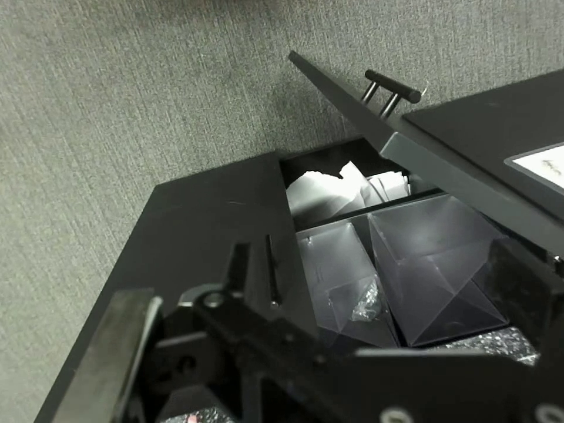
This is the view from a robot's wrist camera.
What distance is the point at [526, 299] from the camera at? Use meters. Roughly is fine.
0.13 m.
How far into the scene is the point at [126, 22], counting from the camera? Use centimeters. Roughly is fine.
103 cm.
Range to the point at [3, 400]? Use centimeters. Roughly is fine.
149 cm.
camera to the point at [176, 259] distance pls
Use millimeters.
726 mm.
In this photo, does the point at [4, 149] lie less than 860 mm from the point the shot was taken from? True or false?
False.
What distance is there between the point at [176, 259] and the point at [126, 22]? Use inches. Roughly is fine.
25 in.
